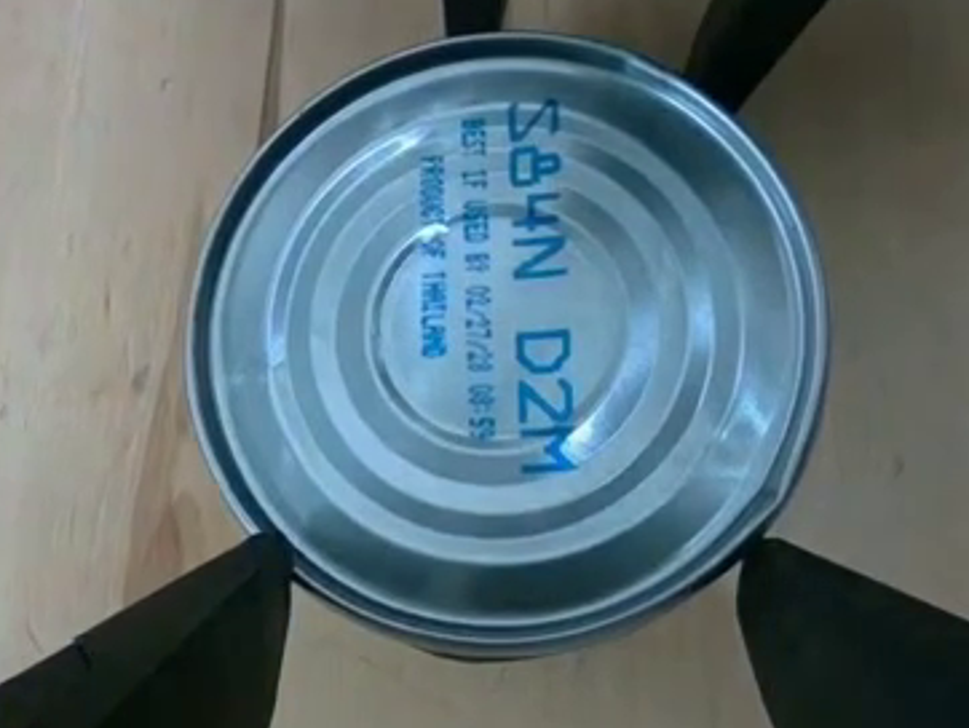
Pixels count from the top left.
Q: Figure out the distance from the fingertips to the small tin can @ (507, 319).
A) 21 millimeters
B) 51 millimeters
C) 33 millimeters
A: C)
